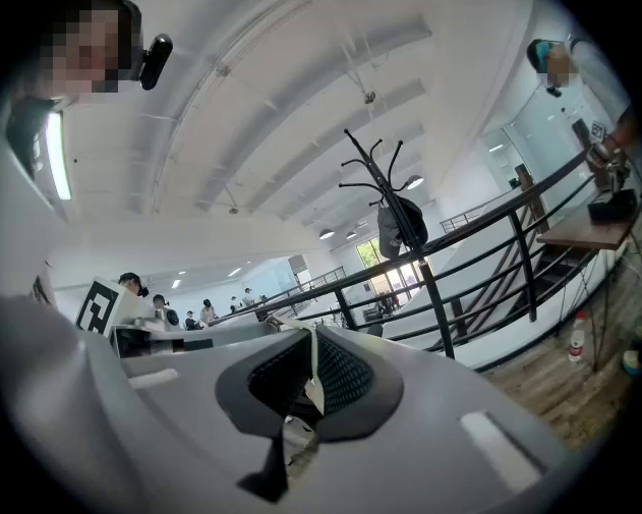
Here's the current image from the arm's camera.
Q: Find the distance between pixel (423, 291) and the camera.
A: The camera is 2.249 m from pixel (423, 291).
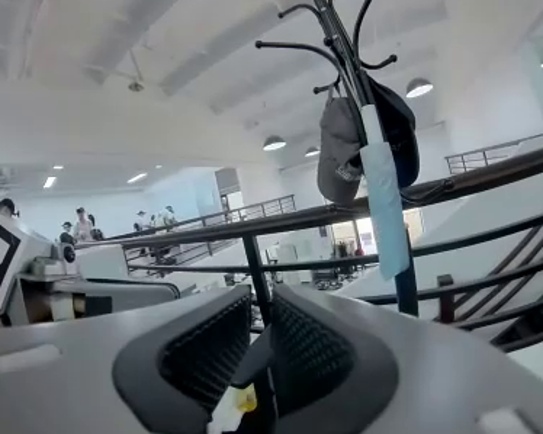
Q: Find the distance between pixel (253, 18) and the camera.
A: The camera is 2.343 m from pixel (253, 18).
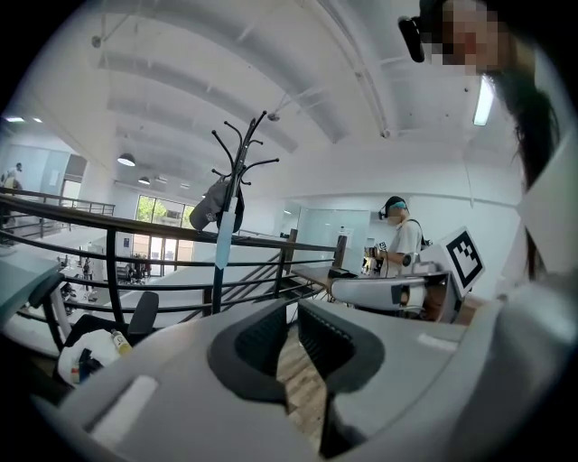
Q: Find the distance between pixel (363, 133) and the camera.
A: The camera is 2.442 m from pixel (363, 133).
